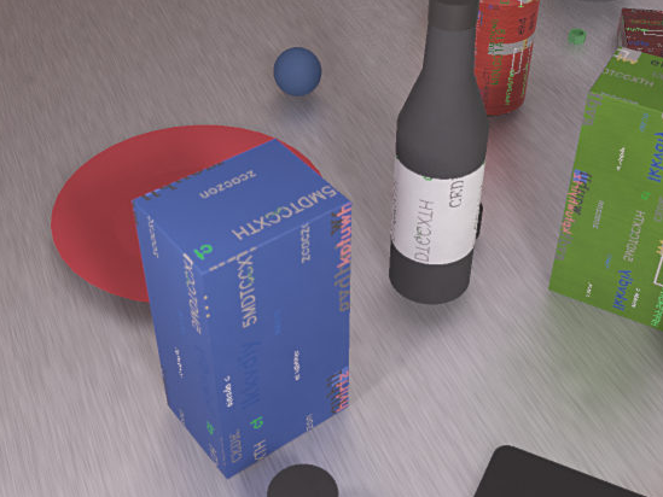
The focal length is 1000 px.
The z-distance from the camera to the spot at pixel x=608, y=486 is 59.8 cm.
distance from the box at x=249, y=300 to the spot at pixel x=257, y=39 is roughly 51.9 cm
The box at x=249, y=300 has a depth from the camera of 52.8 cm.
From where the picture was taken, the spot at pixel x=280, y=272 is about 53.1 cm away.
Depth comparison of the spot at pixel x=309, y=411 and the ball at x=297, y=71: the farther is the ball at x=297, y=71.
Taking depth into account, the ball at x=297, y=71 and the spot at pixel x=337, y=341 are 35.5 cm apart.
From the viewpoint of this photo, the spot at pixel x=337, y=341 is 60.2 cm away.
The spot at pixel x=94, y=175 sits 81.1 cm from the camera.
